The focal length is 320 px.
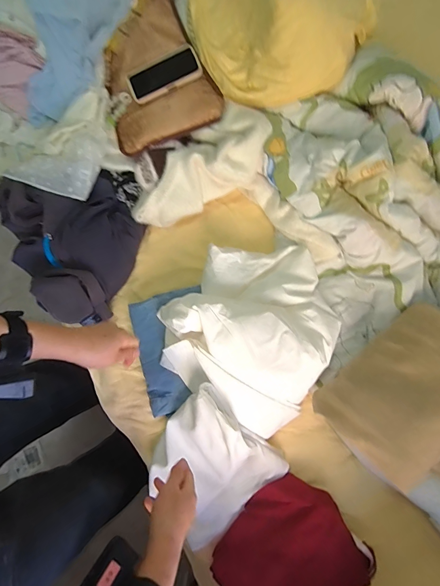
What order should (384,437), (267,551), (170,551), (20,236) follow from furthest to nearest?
(20,236), (267,551), (384,437), (170,551)

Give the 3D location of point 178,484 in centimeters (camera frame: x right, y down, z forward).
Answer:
(-6.0, 27.6, 46.4)

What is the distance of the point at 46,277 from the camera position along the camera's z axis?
0.719 meters

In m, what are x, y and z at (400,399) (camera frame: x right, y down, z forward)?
(0.314, 0.186, 0.560)

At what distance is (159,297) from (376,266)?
0.476 meters

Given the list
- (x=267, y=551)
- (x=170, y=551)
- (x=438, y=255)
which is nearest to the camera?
(x=170, y=551)

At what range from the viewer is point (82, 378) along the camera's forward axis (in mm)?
878

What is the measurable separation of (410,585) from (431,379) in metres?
0.385

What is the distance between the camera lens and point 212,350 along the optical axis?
1.935ft

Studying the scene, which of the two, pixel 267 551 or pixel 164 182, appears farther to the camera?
pixel 164 182

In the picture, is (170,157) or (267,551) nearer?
(267,551)

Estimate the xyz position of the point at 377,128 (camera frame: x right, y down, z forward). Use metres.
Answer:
(0.343, -0.358, 0.701)

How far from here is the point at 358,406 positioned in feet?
1.873

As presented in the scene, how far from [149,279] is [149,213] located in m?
0.156

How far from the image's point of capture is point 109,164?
77.2 cm

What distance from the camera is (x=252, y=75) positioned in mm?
719

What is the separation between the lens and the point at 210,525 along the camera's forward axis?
63.9cm

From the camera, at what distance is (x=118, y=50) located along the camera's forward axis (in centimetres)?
77.9

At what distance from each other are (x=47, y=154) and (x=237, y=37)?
21.12 inches

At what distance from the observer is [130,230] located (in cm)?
77.1

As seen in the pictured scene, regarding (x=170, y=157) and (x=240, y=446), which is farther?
(x=170, y=157)

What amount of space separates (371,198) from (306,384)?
402mm

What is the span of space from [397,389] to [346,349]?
11.9 cm
